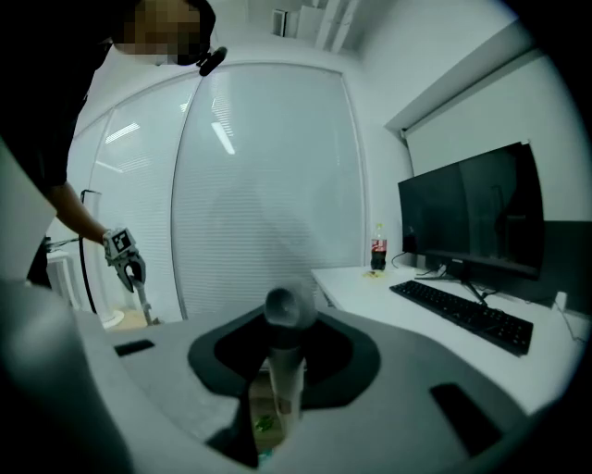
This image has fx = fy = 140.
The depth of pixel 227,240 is 71.5 cm.
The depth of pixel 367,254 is 77.7 cm.
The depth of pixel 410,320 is 23.7 cm.
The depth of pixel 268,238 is 74.1 cm.
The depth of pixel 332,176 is 76.2 cm.
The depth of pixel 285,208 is 74.2 cm.
